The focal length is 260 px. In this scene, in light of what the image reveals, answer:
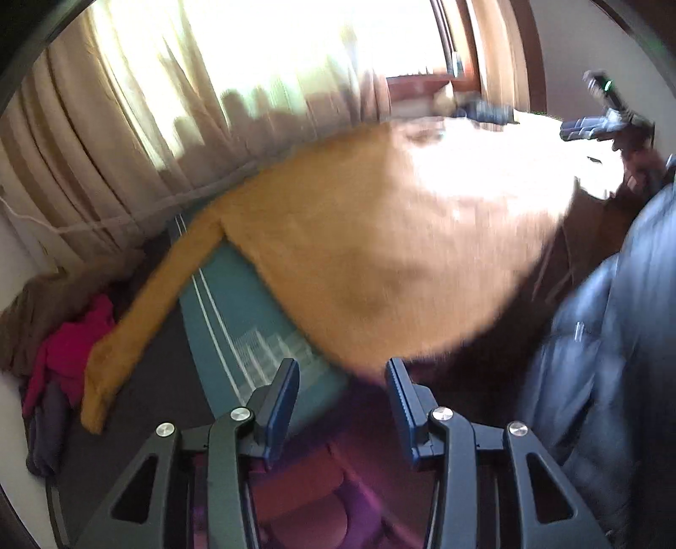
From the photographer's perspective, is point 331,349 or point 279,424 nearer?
point 279,424

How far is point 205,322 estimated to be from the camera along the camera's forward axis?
269 millimetres

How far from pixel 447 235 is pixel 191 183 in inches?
24.84

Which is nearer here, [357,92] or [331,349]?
[331,349]

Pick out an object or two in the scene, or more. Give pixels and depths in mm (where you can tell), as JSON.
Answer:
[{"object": "teal mat", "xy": [236, 308], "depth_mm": 269}, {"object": "mustard-yellow fuzzy sweater", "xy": [359, 237], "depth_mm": 286}, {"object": "blue padded jacket", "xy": [613, 338]}]

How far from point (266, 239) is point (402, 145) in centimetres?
38.1

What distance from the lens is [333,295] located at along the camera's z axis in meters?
0.23

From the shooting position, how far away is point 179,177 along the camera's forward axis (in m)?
0.52

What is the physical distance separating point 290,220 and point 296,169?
0.25 metres

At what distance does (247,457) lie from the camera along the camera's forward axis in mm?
63

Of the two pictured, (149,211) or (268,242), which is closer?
(268,242)

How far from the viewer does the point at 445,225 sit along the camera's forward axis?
26.9 centimetres

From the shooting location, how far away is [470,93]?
83.3cm

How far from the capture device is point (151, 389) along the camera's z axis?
0.729 feet

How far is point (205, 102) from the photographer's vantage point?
1.431ft

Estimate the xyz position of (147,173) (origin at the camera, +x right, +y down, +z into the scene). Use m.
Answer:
(-0.482, -0.310, 0.461)

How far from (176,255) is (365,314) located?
1.254 feet

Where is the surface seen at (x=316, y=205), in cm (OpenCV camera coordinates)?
(-3.7, -13.7, 37.0)
